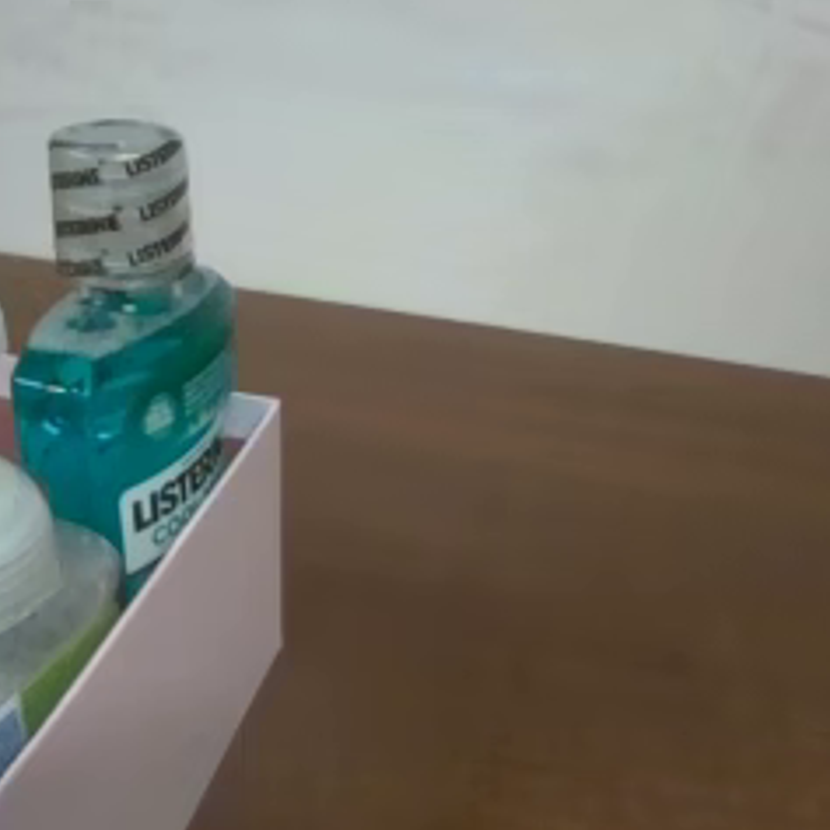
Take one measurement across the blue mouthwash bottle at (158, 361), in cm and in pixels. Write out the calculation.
Physical span ≈ 5.3 cm
Edge pixels: (30, 342), (231, 373)
Apparent span = sqrt((231 - 30)^2 + (373 - 342)^2) = 203 px
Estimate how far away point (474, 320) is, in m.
0.64
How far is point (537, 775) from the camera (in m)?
0.34
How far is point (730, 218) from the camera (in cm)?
58.1
